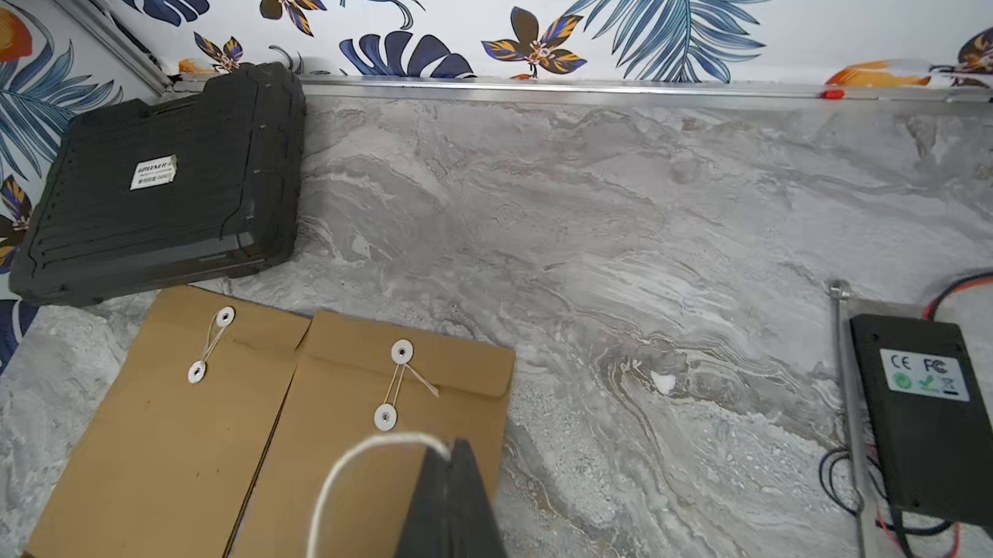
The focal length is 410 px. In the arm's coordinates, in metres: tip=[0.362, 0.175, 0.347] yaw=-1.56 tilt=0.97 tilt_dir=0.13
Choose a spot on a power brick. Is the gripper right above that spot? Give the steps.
Power brick: pixel (931, 420)
Going straight down, the gripper lands at: (515, 470)
Offset right in the image ≈ 0.326 m
Offset up in the image ≈ 0.034 m
Image right, in the arm's axes = (cos(yaw), sin(yaw)) = (cos(-1.56), sin(-1.56)) = (0.011, -1.000)
Image up, in the arm's axes = (-sin(yaw), cos(yaw)) = (1.000, 0.011)
Move = offset right · image right + offset up · image up = 0.326 · (0.011, -1.000) + 0.034 · (1.000, 0.011) = (0.038, -0.326) m
New position = tip + move = (0.362, 0.175) + (0.038, -0.326) = (0.400, -0.151) m
Length of the move = √(0.038² + (-0.326)²) = 0.328 m
Lined up (within 0.02 m)? 0.328 ≥ 0.02, so no
